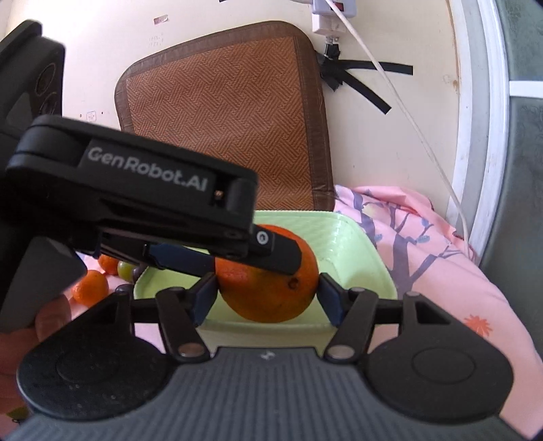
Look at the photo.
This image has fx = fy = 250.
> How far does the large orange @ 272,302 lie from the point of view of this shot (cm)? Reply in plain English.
Roughly 12.4 centimeters from the viewpoint.
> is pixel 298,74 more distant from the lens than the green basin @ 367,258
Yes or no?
yes
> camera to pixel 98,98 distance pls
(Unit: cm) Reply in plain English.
It's roughly 41.7 centimeters from the lens.
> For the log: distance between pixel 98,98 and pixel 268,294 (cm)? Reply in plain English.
Straight line: 55.4 centimeters.
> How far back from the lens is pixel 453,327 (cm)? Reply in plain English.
It's 5.5 centimeters away.
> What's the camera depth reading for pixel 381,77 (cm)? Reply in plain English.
The camera is 34.4 centimeters from pixel 381,77.
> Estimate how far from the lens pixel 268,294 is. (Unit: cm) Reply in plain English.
It's roughly 12.4 centimeters from the lens.
